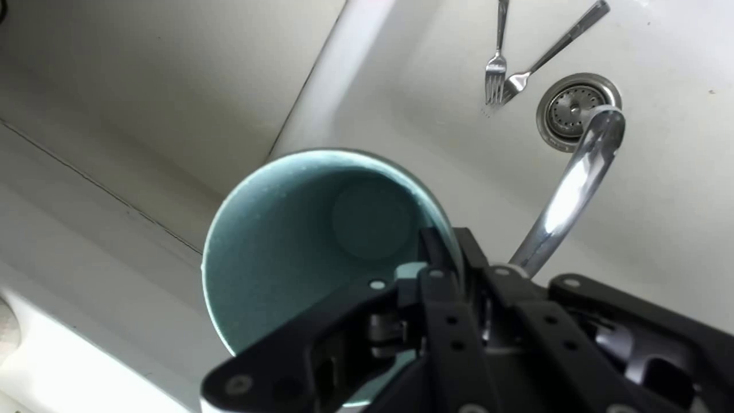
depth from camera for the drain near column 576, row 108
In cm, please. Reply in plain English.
The estimated depth of the drain near column 576, row 108 from the camera is 62 centimetres.

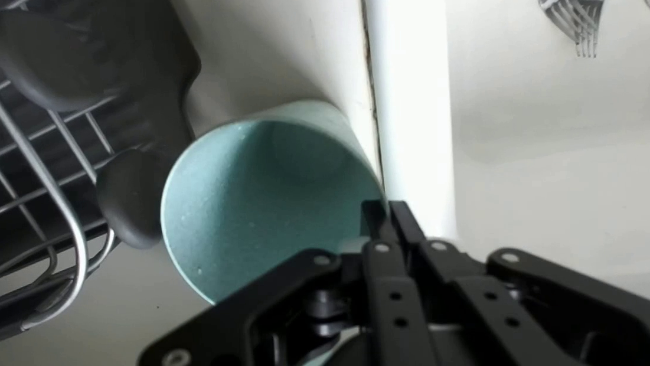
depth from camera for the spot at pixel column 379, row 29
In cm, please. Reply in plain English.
The estimated depth of the spot at pixel column 379, row 29 from the camera is 25 centimetres.

